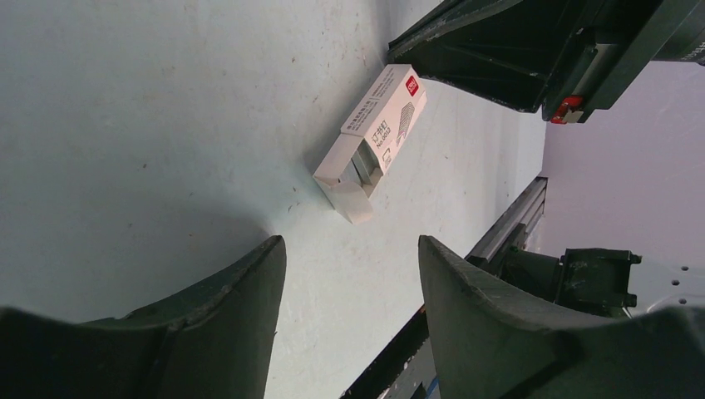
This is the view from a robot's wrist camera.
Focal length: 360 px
* **the small white printed cardboard box located at <356, 164> ahead of fingertips along the gripper's pointing direction (millimeters):** 39
